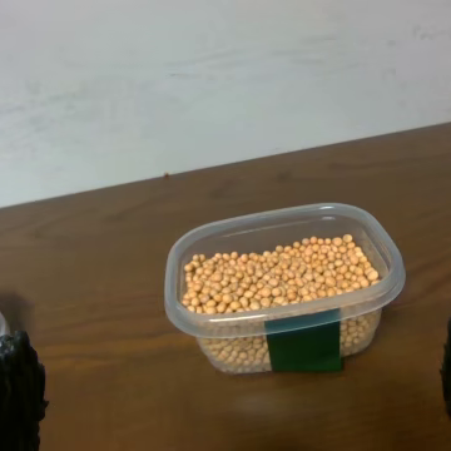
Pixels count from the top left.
How much left-right adjustment before the fingers are lined up with the dark green label at x=303, y=345? Answer in a sentence. -> My estimate is 46 millimetres right.
how far till the fingertips are even with the dark green label at x=303, y=345
Answer in a sentence. -> That'd be 134 millimetres.
